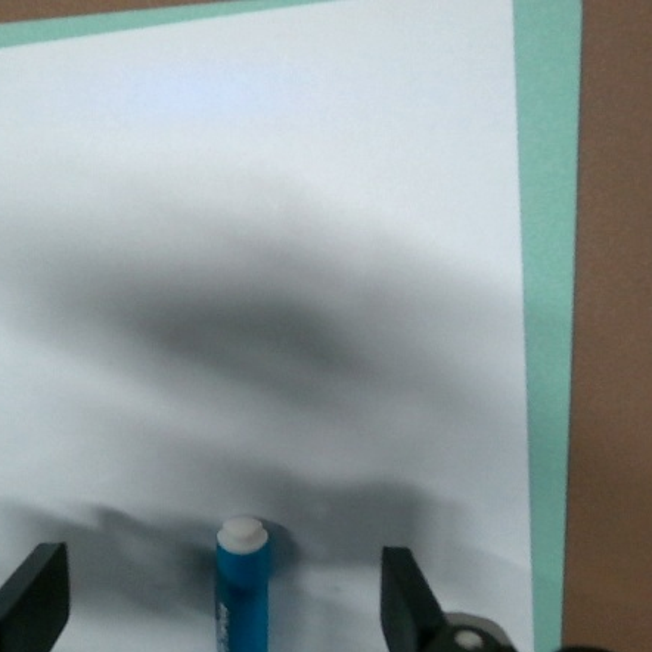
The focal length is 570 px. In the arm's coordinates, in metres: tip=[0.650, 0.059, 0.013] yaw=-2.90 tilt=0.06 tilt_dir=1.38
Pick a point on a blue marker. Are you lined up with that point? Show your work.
Blue marker: at (239, 620)
Going straight down, the gripper lands at: (230, 559)
Gap right in the picture ≈ 0.002 m
Gap up in the picture ≈ -0.020 m
Picture right, in the arm's axes = (cos(yaw), sin(yaw)) = (cos(-2.90), sin(-2.90)) = (-0.971, -0.239)
Picture up, in the arm's axes = (-sin(yaw), cos(yaw)) = (0.239, -0.971)
Move = gap right · picture right + gap up · picture up = 0.002 · (-0.971, -0.239) + (-0.020) · (0.239, -0.971) = (-0.007, 0.019) m
Goal = tip + move = (0.650, 0.059) + (-0.007, 0.019) = (0.643, 0.078) m
Distance to move = √((-0.007)² + 0.019²) = 0.02025 m
Lined up (within 0.02 m)? 0.02025 ≥ 0.02, so no
